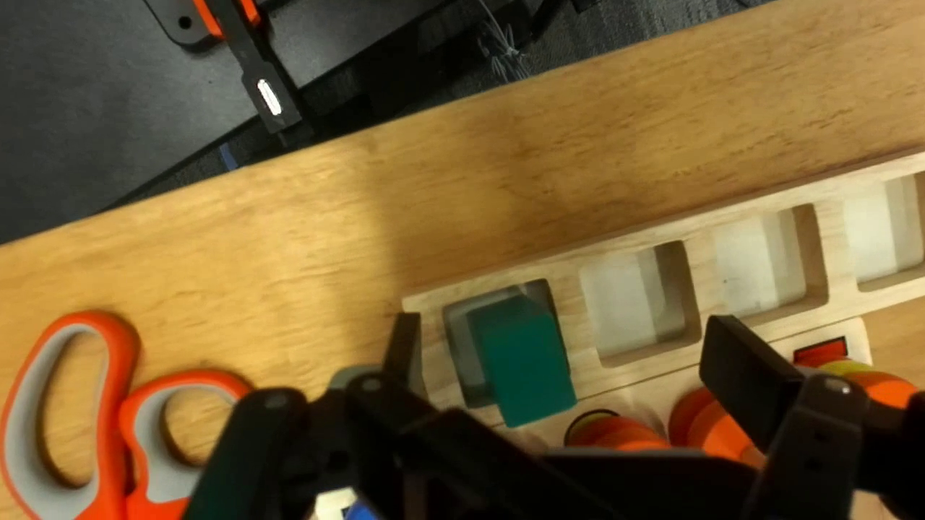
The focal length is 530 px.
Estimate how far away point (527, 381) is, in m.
0.16
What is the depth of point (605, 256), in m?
0.19
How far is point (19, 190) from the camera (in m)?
0.31
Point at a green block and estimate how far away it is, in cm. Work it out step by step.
Position in the image: (532, 369)
Endpoints: (504, 300), (543, 417)
Apparent span = sqrt((543 - 504)^2 + (417 - 300)^2) = 123 px
Actual span ≈ 4.0 cm
Distance = focal length * actual span / apparent span = 530 * 4.0 / 123 = 17.2 cm
